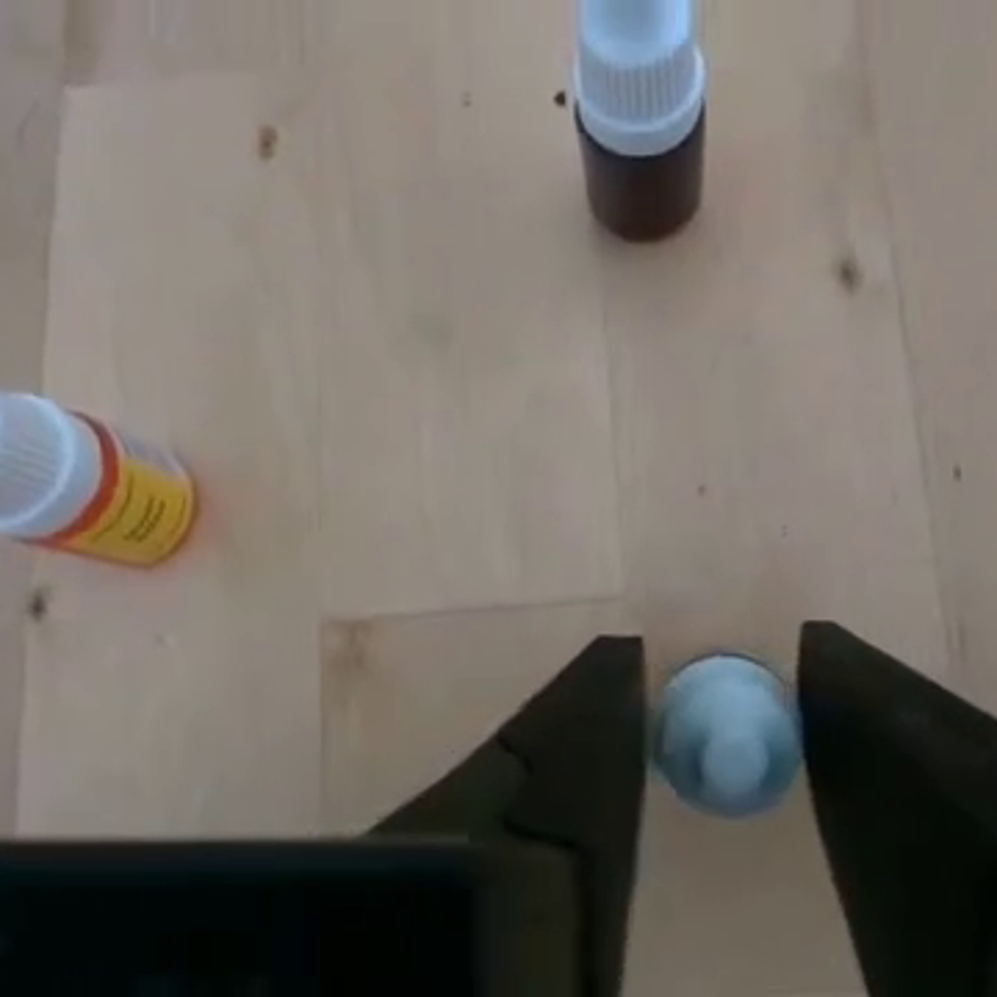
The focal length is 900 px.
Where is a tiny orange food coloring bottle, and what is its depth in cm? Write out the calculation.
Location: (37, 474)
Endpoints: (5, 533), (41, 400)
Apparent span = √((41 - 5)² + (533 - 400)²) = 138 px
Real span ≈ 1.6 cm
Distance from the camera = focal length × real span / apparent span = 900 × 1.6 / 138 = 10.4 cm
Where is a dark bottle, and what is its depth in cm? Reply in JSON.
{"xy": [641, 65], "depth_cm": 10.5}
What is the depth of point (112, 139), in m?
0.14
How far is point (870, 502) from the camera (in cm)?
11.9
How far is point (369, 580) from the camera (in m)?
0.12
